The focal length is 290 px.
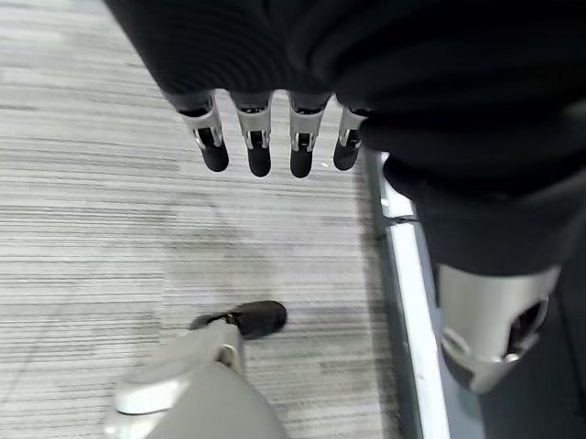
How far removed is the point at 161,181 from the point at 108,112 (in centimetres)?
19.9

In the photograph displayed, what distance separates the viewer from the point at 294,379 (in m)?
0.561

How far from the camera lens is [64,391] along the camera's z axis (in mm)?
484

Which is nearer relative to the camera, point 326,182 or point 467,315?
point 467,315

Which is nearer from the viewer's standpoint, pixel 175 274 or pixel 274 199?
pixel 175 274

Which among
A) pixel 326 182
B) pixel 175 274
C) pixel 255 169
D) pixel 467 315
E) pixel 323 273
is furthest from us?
pixel 326 182

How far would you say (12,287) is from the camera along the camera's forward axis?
506 mm

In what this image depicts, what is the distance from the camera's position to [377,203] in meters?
0.606

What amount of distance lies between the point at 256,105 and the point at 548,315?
68.7cm

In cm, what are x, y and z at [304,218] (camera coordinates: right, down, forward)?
(1.2, -4.0, 65.2)

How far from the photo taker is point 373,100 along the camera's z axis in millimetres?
62

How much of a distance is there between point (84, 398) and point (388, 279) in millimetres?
581

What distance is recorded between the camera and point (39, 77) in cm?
61.3

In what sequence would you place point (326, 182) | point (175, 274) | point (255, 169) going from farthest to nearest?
point (326, 182), point (175, 274), point (255, 169)

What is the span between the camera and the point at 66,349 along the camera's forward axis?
500mm

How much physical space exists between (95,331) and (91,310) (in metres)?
0.039

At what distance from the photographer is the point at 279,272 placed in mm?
607

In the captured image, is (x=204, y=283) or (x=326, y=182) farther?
(x=326, y=182)

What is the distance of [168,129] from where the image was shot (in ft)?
2.107

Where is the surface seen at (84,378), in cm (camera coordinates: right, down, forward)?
(-37.1, 24.7, 49.5)

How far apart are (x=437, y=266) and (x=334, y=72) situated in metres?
0.050

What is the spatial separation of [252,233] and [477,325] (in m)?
0.571

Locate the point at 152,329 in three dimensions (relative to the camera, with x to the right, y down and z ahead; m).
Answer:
(-0.272, 0.175, 0.533)
